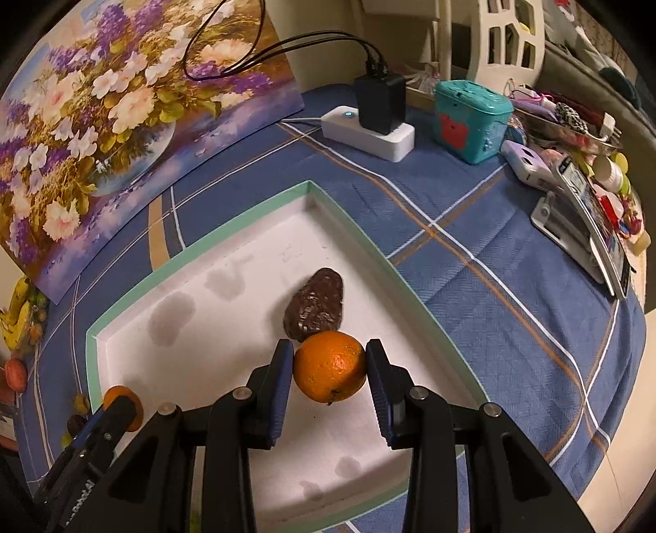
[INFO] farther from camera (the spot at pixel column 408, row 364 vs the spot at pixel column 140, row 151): The spot at pixel column 140, row 151.
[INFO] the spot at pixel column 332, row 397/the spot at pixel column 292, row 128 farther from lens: The spot at pixel column 292, row 128.
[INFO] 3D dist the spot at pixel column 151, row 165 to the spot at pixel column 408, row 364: 15.6 inches.
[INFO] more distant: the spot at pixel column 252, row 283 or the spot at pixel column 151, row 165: The spot at pixel column 151, row 165.
